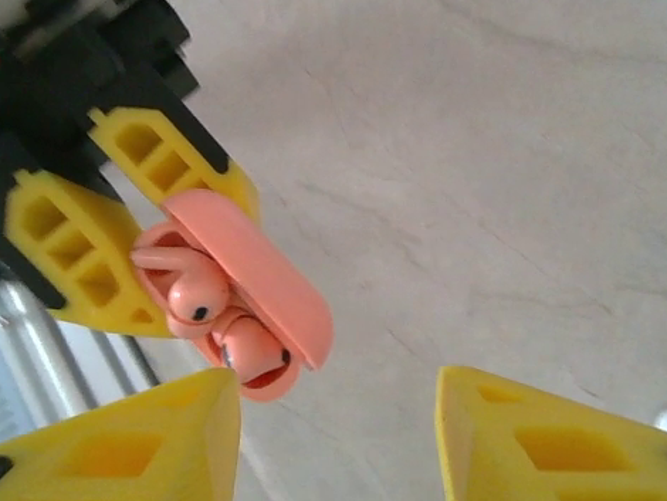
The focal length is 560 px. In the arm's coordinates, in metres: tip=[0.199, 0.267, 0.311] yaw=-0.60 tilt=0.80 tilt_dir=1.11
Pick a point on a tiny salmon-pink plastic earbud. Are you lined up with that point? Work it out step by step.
Tiny salmon-pink plastic earbud: pixel (199, 290)
Spot straight below the gripper: (398, 382)
Error right in the picture ≈ -0.041 m
Error up in the picture ≈ 0.024 m
Picture right, in the arm's axes = (cos(yaw), sin(yaw)) = (cos(-0.60), sin(-0.60)) = (0.825, -0.565)
Picture up, in the arm's axes = (-sin(yaw), cos(yaw)) = (0.565, 0.825)
Move = error right × picture right + error up × picture up = -0.041 × (0.825, -0.565) + 0.024 × (0.565, 0.825) = (-0.020, 0.043) m
New position = tip + move = (0.199, 0.267) + (-0.020, 0.043) = (0.179, 0.310) m
Distance to move = √((-0.020)² + 0.043²) = 0.047 m
Lined up (within 0.02 m)? 0.047 ≥ 0.02, so no
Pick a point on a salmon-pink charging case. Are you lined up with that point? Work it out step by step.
Salmon-pink charging case: pixel (268, 291)
Spot straight below the gripper: (398, 382)
Error right in the picture ≈ -0.022 m
Error up in the picture ≈ 0.024 m
Picture right, in the arm's axes = (cos(yaw), sin(yaw)) = (cos(-0.60), sin(-0.60)) = (0.825, -0.565)
Picture up, in the arm's axes = (-sin(yaw), cos(yaw)) = (0.565, 0.825)
Move = error right × picture right + error up × picture up = -0.022 × (0.825, -0.565) + 0.024 × (0.565, 0.825) = (-0.005, 0.032) m
New position = tip + move = (0.199, 0.267) + (-0.005, 0.032) = (0.194, 0.299) m
Distance to move = √((-0.005)² + 0.032²) = 0.032 m
Lined up (within 0.02 m)? 0.032 ≥ 0.02, so no
